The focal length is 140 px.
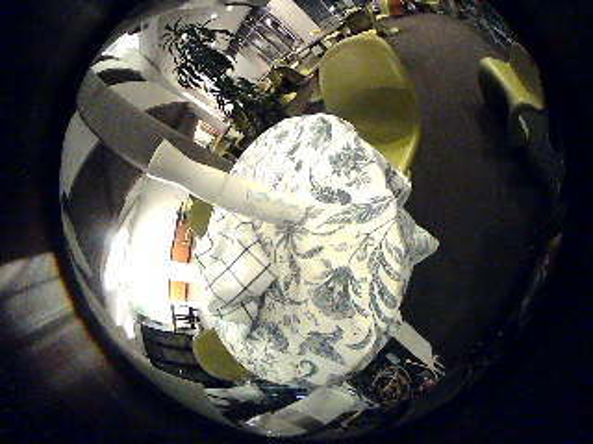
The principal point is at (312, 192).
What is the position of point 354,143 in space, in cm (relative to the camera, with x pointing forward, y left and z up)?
(26.5, -8.0, 8.4)

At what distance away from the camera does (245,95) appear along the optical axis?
4.424 feet

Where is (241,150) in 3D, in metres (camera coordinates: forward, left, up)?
(2.819, 1.599, 0.769)

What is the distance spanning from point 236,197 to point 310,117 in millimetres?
334

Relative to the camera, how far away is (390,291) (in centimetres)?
13.7

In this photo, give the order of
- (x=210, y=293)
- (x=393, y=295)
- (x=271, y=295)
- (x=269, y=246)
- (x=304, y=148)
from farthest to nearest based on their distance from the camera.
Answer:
(x=304, y=148), (x=269, y=246), (x=271, y=295), (x=210, y=293), (x=393, y=295)

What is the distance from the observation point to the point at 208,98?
325.7cm

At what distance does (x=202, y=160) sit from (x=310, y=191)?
5.987 ft

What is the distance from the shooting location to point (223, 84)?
1.285m

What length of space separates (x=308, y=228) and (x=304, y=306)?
142mm

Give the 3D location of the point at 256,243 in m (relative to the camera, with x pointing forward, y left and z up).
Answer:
(0.278, 0.126, -0.125)

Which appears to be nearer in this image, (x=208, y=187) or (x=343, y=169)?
(x=208, y=187)

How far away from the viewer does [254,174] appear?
49.7 cm

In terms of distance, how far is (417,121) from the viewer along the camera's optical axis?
448 mm

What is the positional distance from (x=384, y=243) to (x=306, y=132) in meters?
0.337

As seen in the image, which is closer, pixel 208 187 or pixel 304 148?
pixel 208 187

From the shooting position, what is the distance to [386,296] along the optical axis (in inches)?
5.35

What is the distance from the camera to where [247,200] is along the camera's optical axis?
19.4 centimetres

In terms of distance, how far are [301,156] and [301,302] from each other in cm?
32.1

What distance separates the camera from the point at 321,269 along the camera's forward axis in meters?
0.207

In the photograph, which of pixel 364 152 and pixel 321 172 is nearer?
pixel 364 152

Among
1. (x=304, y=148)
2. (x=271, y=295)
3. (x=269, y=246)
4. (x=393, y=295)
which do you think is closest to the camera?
(x=393, y=295)

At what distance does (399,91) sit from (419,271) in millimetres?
995
